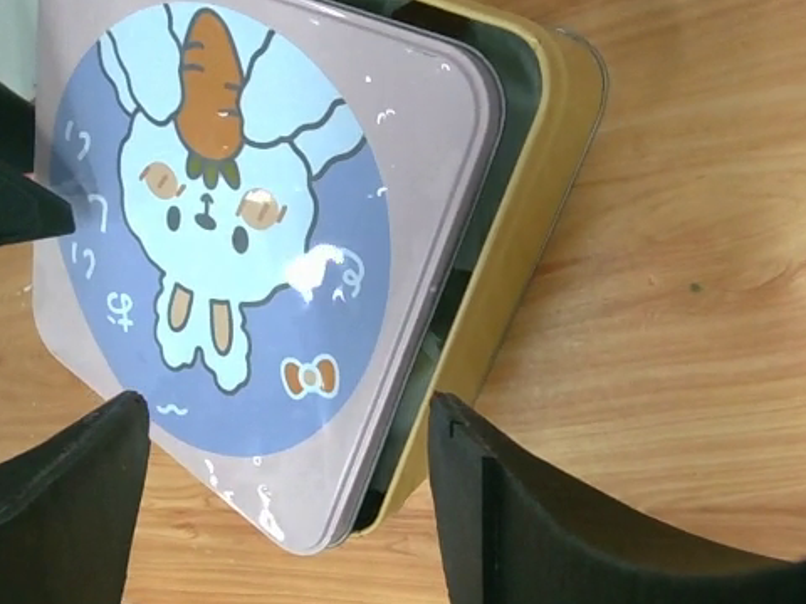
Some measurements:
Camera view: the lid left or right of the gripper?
Left
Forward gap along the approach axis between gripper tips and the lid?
11.4 cm
